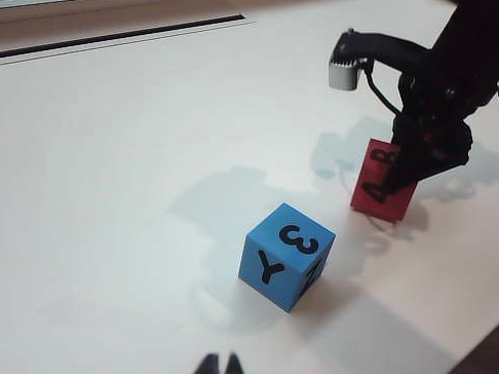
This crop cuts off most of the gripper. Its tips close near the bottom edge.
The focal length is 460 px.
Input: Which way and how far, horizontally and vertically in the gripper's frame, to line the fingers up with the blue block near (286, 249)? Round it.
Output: right: 2 centimeters / down: 12 centimeters
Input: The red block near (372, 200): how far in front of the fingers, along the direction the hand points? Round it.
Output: 32 centimeters
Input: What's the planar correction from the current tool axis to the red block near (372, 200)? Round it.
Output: right: 11 centimeters / down: 15 centimeters
